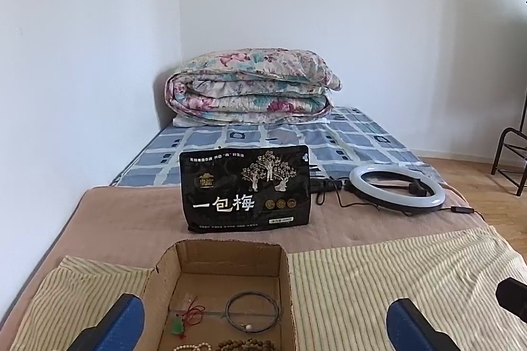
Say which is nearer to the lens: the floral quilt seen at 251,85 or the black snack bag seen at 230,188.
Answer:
black snack bag
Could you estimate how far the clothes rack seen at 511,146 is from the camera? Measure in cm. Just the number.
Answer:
148.3
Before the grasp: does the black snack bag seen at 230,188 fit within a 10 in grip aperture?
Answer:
yes
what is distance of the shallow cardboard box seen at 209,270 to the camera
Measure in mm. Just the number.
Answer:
444
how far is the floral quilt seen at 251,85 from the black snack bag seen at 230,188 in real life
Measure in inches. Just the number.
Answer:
31.3
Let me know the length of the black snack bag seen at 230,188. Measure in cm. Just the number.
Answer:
23.1
